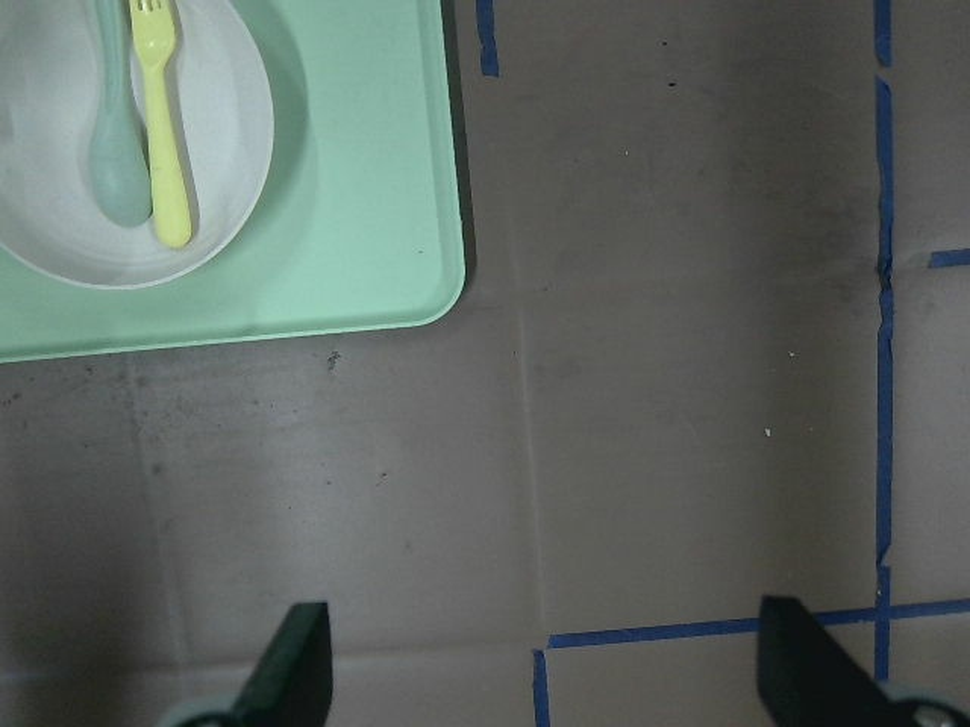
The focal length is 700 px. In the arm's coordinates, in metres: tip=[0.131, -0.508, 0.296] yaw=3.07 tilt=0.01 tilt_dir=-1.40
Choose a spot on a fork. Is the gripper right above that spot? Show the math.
Fork: at (153, 21)
Going straight down, the gripper lands at: (509, 408)
Offset right in the picture ≈ -0.204 m
Offset up in the picture ≈ 0.236 m
Picture right, in the arm's axes = (cos(yaw), sin(yaw)) = (cos(3.07), sin(3.07)) = (-0.997, 0.072)
Picture up, in the arm's axes = (-sin(yaw), cos(yaw)) = (-0.072, -0.997)
Move = offset right · picture right + offset up · picture up = -0.204 · (-0.997, 0.072) + 0.236 · (-0.072, -0.997) = (0.186, -0.250) m
New position = tip + move = (0.131, -0.508) + (0.186, -0.250) = (0.317, -0.758) m
Length of the move = √(0.186² + (-0.250)²) = 0.312 m
Lined up (within 0.02 m)? 0.312 ≥ 0.02, so no
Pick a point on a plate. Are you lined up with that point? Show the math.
Plate: at (55, 230)
Going straight down, the gripper lands at: (509, 408)
Offset right in the picture ≈ -0.280 m
Offset up in the picture ≈ 0.118 m
Picture right, in the arm's axes = (cos(yaw), sin(yaw)) = (cos(3.07), sin(3.07)) = (-0.997, 0.072)
Picture up, in the arm's axes = (-sin(yaw), cos(yaw)) = (-0.072, -0.997)
Move = offset right · picture right + offset up · picture up = -0.280 · (-0.997, 0.072) + 0.118 · (-0.072, -0.997) = (0.271, -0.138) m
New position = tip + move = (0.131, -0.508) + (0.271, -0.138) = (0.402, -0.646) m
Length of the move = √(0.271² + (-0.138)²) = 0.304 m
Lined up (within 0.02 m)? 0.304 ≥ 0.02, so no
